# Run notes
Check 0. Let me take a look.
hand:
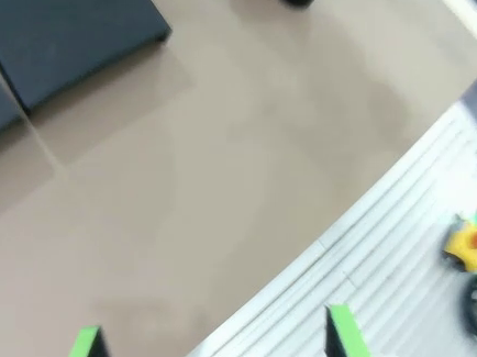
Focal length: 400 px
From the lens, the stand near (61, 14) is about 17.7 in away.
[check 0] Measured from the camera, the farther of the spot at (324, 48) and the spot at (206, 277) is the spot at (324, 48).
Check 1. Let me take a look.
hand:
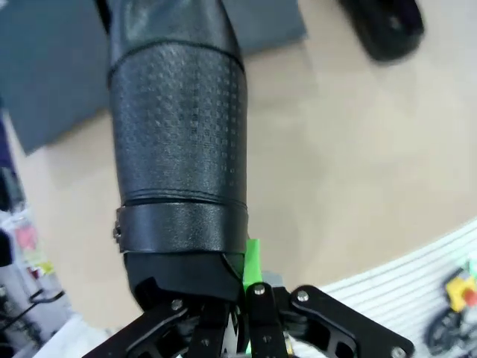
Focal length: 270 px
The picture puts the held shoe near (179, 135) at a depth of 4.4 in.
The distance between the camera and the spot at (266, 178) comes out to 14.5 in.
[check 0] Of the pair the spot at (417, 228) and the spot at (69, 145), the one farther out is the spot at (417, 228).
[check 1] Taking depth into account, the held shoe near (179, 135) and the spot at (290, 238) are 11.9 in apart.
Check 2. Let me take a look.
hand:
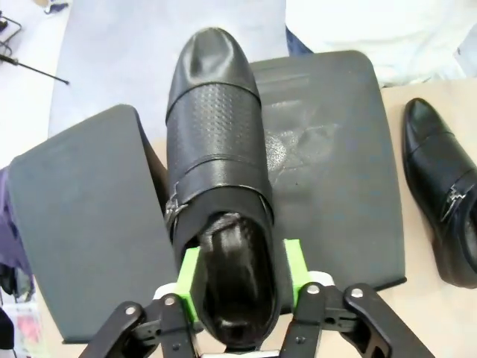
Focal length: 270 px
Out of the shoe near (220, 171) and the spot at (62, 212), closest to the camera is the shoe near (220, 171).
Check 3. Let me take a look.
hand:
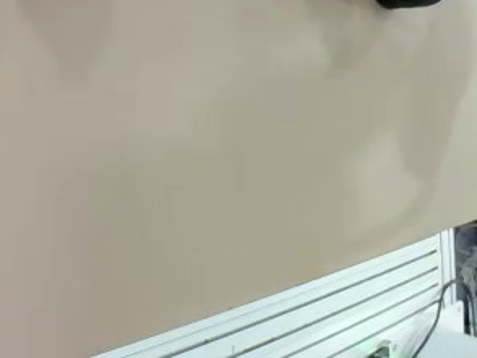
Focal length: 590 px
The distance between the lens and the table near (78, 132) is 16.1 in.
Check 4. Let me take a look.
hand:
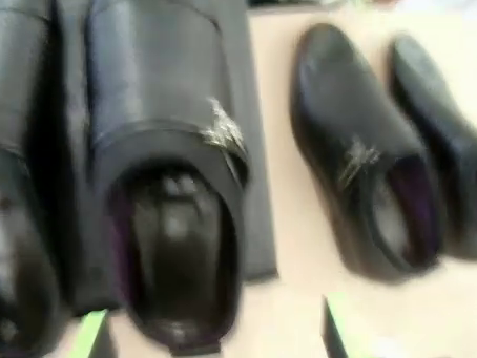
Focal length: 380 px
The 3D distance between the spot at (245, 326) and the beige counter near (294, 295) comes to 2.2 in.
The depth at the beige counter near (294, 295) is 13.8 in.
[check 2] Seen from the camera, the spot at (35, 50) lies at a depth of 63.0 in.
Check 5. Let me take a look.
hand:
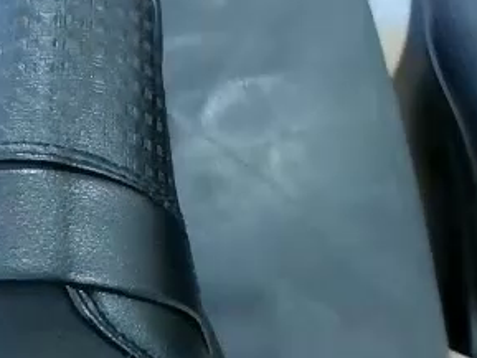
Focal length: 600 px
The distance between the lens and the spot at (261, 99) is 11.9 in.
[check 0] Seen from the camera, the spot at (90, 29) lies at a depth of 18.2 in.
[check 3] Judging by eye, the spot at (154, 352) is 24.0 in from the camera.
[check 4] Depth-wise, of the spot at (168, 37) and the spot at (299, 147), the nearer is the spot at (168, 37).
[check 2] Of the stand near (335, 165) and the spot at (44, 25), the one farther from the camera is the spot at (44, 25).
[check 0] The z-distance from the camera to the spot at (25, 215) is 17.6 in.
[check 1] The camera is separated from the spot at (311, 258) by 15.1 in.
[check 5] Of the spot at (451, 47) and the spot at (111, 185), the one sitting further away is the spot at (451, 47).
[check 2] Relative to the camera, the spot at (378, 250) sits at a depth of 9.6 in.
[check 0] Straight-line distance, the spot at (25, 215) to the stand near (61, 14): 10.3 in.
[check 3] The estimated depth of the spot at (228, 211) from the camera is 19.7 in.
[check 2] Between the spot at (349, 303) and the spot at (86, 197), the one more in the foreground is the spot at (349, 303).
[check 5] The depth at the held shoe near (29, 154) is 4.2 in.
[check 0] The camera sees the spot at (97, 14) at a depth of 18.4 in.
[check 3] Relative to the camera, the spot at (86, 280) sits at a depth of 16.1 in.
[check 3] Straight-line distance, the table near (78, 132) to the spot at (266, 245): 8.1 in.
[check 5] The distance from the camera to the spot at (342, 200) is 11.7 in.
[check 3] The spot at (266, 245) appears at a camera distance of 20.8 in.
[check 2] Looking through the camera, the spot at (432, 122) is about 11.9 in away.
